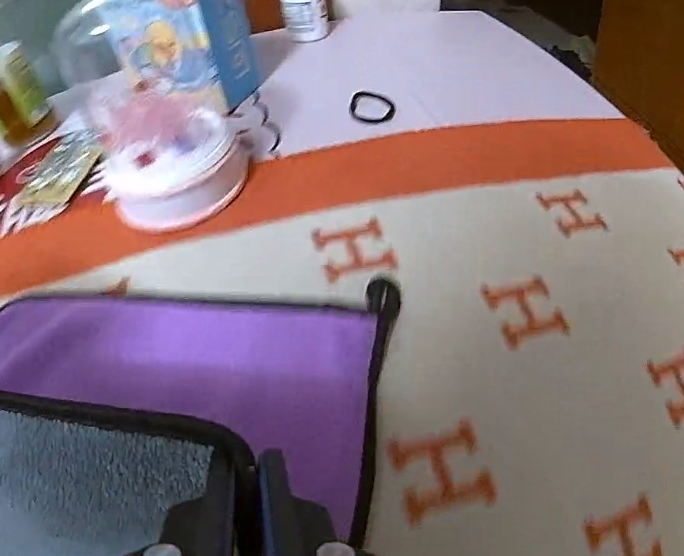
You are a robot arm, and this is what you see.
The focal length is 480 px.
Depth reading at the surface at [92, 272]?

30.7 cm.

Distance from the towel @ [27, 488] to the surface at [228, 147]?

26.1 cm.

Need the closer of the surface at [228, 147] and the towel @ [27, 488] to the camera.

The towel @ [27, 488].

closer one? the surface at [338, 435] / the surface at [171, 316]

The surface at [338, 435].

